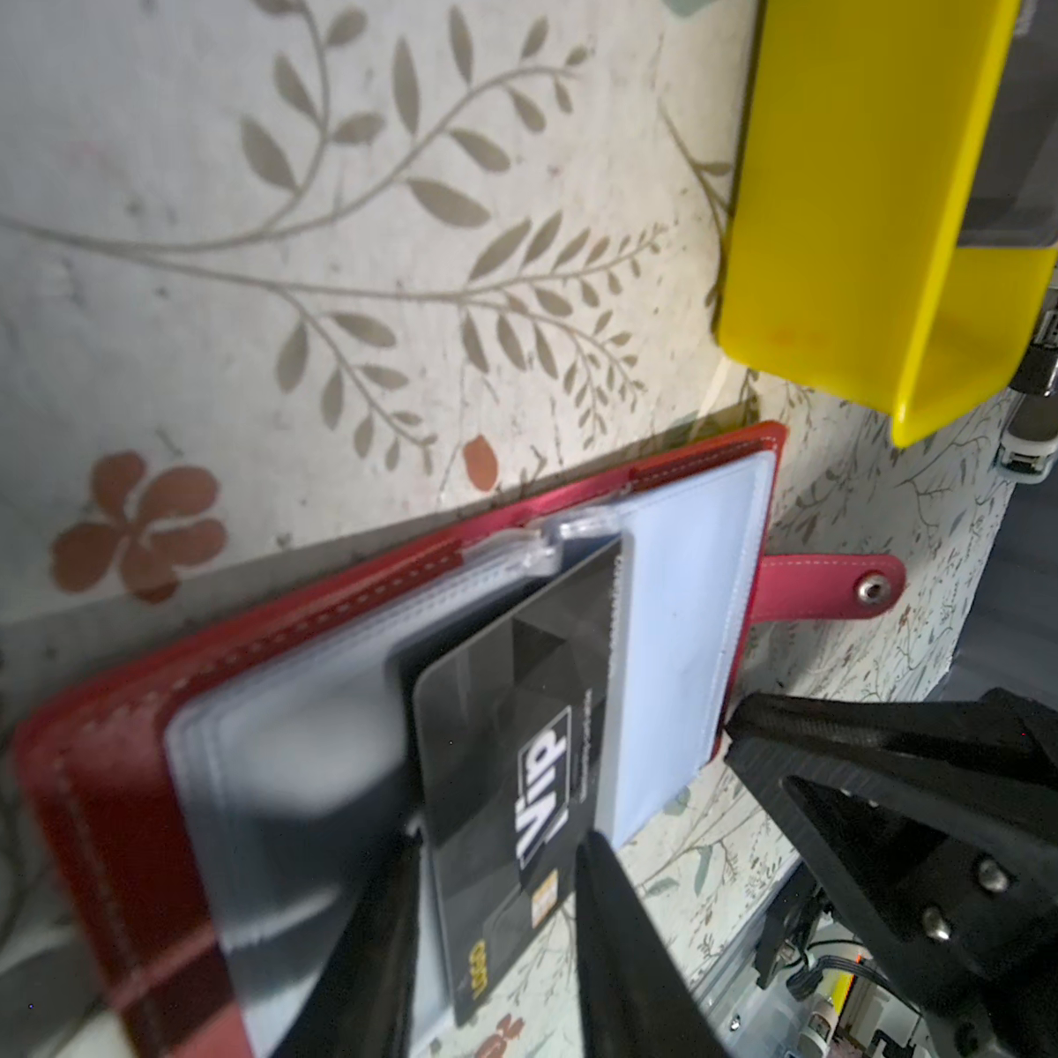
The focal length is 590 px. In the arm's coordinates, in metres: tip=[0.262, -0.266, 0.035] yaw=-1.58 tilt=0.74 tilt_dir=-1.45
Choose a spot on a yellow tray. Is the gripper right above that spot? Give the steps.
Yellow tray: pixel (890, 317)
Spot straight below the gripper: (470, 844)
Gap right in the picture ≈ 0.068 m
Gap up in the picture ≈ 0.076 m
Picture right, in the arm's axes = (cos(yaw), sin(yaw)) = (cos(-1.58), sin(-1.58)) = (-0.009, -1.000)
Picture up, in the arm's axes = (-sin(yaw), cos(yaw)) = (1.000, -0.009)
Move = gap right × picture right + gap up × picture up = 0.068 × (-0.009, -1.000) + 0.076 × (1.000, -0.009) = (0.075, -0.069) m
New position = tip + move = (0.262, -0.266) + (0.075, -0.069) = (0.337, -0.335) m
Length of the move = √(0.075² + (-0.069)²) = 0.102 m
Lined up (within 0.02 m)? 0.102 ≥ 0.02, so no
